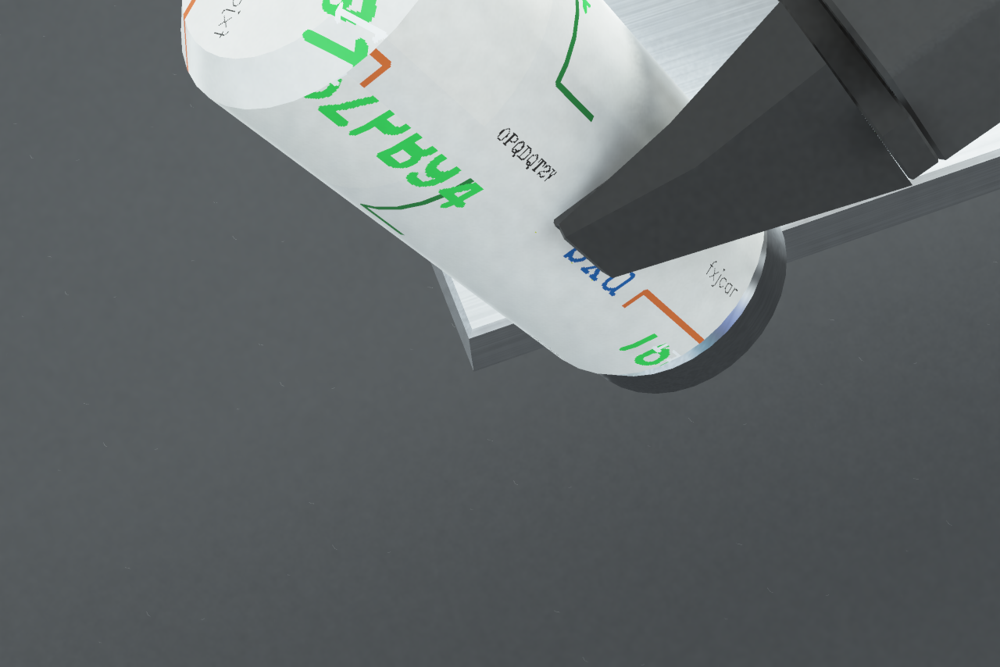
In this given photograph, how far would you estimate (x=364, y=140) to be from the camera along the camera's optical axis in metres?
0.245

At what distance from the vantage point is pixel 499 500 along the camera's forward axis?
1192 mm

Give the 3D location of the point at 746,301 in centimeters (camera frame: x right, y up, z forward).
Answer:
(5.5, 0.7, 32.2)

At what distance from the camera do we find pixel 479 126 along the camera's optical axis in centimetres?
24.9

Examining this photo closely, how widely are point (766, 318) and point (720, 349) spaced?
0.044 ft

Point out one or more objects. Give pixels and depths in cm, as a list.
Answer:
- jar (492, 160): 25.5 cm

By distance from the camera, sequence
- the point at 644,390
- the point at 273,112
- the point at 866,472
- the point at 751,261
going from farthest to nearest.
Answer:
1. the point at 866,472
2. the point at 644,390
3. the point at 751,261
4. the point at 273,112

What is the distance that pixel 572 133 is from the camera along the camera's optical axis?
0.261m

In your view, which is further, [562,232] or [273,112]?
[562,232]

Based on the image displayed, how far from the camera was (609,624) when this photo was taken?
3.743 ft

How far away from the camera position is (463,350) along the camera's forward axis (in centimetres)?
125.5

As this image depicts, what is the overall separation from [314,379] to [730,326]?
0.952 m

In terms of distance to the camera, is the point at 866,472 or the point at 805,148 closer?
the point at 805,148

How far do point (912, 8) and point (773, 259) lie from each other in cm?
9.7

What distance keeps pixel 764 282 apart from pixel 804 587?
868 millimetres

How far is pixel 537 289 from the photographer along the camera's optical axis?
0.949ft

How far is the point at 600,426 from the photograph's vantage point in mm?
1217

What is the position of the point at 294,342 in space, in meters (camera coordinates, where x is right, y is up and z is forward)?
(-0.179, -0.008, 1.266)
